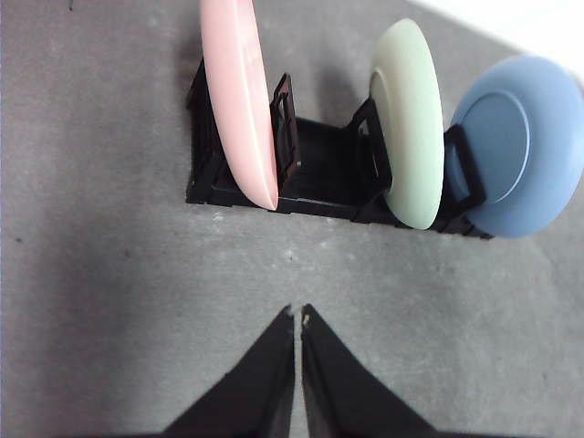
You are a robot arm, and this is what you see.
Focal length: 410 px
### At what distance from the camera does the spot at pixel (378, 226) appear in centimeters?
47.0

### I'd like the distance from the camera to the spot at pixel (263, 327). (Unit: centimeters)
35.7

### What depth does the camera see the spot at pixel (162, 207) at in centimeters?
36.1

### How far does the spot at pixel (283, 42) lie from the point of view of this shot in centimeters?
53.3

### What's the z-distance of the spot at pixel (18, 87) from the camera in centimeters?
34.6

